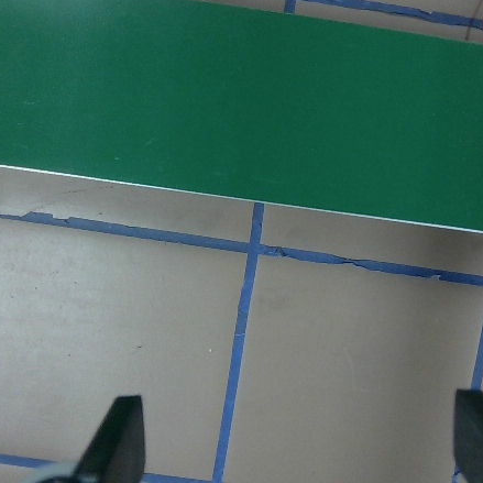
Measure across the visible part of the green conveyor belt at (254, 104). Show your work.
Real size ≈ 14.6 cm
Opposite edges: (242, 197), (267, 13)
Size in the image = √((267 - 242)² + (197 - 13)²) = 186 px
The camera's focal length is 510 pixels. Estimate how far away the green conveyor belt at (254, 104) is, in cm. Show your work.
Depth = focal length × real size / size in the image = 510 × 14.6 / 186 = 40.0 cm
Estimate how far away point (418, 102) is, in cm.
40.9
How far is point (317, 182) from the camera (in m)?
0.411
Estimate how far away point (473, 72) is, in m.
0.408
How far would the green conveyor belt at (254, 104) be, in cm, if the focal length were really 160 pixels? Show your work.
Depth = focal length × real size / size in the image = 160 × 14.6 / 186 = 12.6 cm
